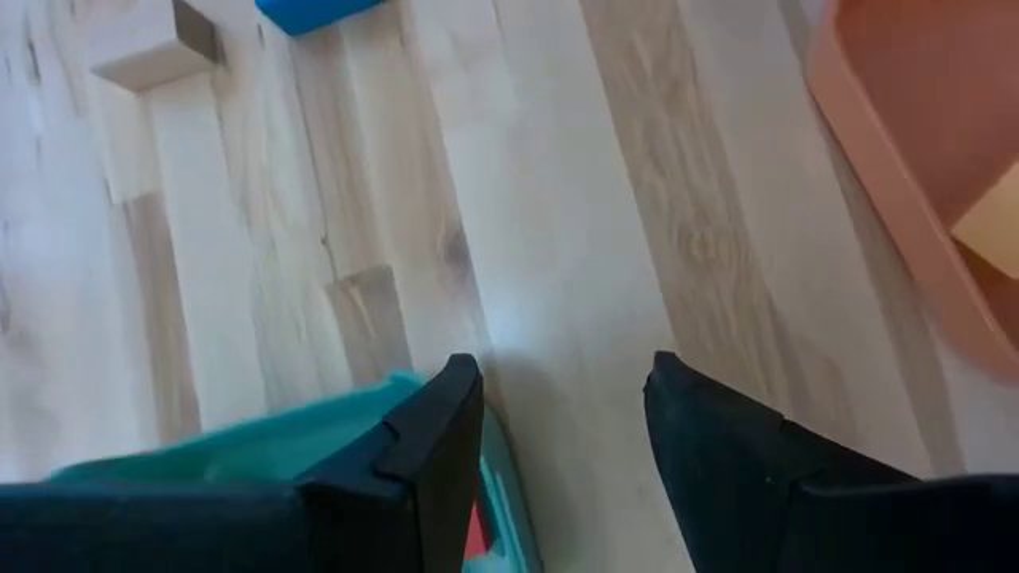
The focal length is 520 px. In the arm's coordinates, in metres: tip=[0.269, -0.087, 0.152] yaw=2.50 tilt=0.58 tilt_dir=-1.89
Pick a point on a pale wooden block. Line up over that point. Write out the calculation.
Pale wooden block: at (150, 42)
Going straight down, the gripper lands at: (598, 389)
Gap right in the image ≈ -0.234 m
Gap up in the image ≈ 0.187 m
Image right, in the arm's axes = (cos(yaw), sin(yaw)) = (cos(2.50), sin(2.50)) = (-0.801, 0.598)
Image up, in the arm's axes = (-sin(yaw), cos(yaw)) = (-0.598, -0.801)
Move = gap right × image right + gap up × image up = -0.234 × (-0.801, 0.598) + 0.187 × (-0.598, -0.801) = (0.076, -0.290) m
Goal = tip + move = (0.269, -0.087) + (0.076, -0.290) = (0.345, -0.377) m
Distance to move = √(0.076² + (-0.290)²) = 0.300 m
Lined up to begin with (within 0.02 m)? 0.300 ≥ 0.02, so no
